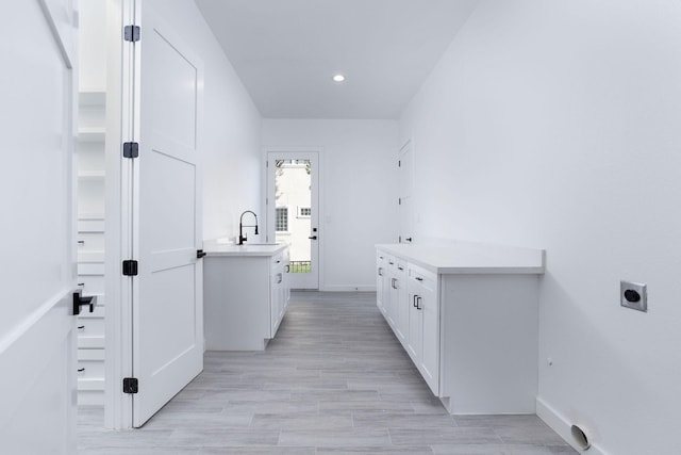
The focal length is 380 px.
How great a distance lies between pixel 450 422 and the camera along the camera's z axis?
1962mm

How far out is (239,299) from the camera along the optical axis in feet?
10.2

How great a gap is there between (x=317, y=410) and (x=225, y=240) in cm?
220

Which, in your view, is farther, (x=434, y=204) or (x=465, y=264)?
(x=434, y=204)

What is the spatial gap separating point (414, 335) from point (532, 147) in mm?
1367

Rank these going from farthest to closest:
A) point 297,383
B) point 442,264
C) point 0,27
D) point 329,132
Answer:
point 329,132
point 297,383
point 442,264
point 0,27

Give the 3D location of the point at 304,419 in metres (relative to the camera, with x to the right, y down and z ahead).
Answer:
(-0.19, 1.02, 2.01)

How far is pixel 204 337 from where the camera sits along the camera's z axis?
3.11 metres

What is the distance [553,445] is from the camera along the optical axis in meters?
1.75

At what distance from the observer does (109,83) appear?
189cm

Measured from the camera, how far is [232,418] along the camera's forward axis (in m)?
2.01

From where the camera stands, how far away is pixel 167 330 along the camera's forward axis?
2188 mm

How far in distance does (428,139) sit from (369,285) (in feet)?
8.48

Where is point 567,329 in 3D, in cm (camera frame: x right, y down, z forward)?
(109, 49, 181)

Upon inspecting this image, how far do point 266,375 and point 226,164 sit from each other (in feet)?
7.17

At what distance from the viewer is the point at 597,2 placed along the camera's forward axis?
1.60m

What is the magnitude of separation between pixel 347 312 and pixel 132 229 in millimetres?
2930

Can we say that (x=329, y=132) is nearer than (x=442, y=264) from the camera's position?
No

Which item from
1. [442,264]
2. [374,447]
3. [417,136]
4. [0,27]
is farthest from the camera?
[417,136]

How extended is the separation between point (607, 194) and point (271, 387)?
210 cm

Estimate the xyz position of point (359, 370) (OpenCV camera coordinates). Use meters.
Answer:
(0.13, 1.01, 2.68)

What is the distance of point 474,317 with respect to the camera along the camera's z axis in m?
2.01
